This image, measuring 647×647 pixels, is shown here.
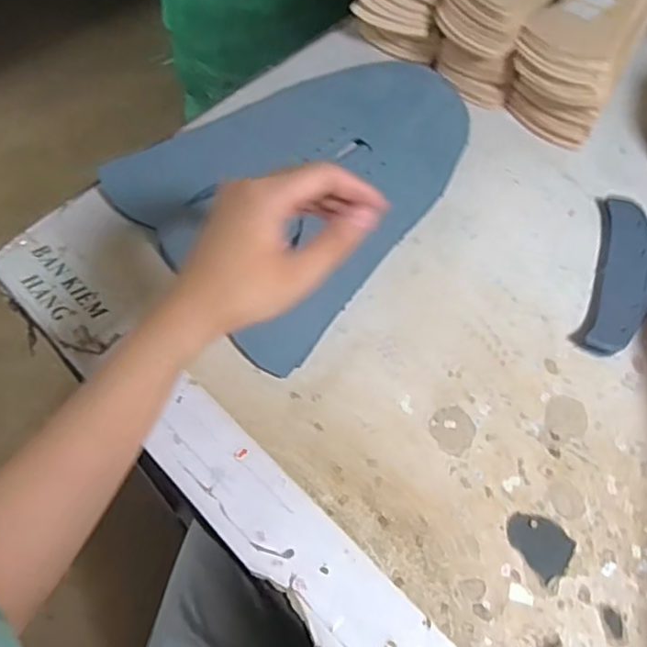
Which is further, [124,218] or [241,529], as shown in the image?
[124,218]

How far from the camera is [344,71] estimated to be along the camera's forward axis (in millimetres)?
585

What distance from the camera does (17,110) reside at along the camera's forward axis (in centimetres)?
183.1

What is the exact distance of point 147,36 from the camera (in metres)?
2.003

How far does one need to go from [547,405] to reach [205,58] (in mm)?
996

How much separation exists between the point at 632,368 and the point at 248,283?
0.999 feet

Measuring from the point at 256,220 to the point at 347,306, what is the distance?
0.163 meters

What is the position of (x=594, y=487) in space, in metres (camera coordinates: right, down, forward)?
(0.178, 0.110, 0.431)

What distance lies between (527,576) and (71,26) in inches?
85.10

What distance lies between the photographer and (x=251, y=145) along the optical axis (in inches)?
21.36

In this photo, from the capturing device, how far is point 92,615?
3.772 feet

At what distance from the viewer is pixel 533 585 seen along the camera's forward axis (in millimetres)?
398

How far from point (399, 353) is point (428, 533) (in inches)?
4.96

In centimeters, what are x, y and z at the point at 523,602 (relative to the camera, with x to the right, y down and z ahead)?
(12.1, 17.0, 39.3)

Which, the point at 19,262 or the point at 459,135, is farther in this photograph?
the point at 459,135

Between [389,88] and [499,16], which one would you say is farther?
[389,88]

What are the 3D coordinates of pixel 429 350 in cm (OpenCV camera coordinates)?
(7.6, 2.0, 46.9)

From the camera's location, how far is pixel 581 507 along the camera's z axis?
424 mm

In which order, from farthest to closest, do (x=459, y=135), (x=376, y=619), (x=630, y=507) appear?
(x=459, y=135) → (x=630, y=507) → (x=376, y=619)

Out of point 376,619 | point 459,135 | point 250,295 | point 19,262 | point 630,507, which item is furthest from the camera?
point 459,135

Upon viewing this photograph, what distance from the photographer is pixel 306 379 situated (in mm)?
452

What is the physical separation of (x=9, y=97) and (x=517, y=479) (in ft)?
6.419

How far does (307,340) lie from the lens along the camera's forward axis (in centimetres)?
46.5
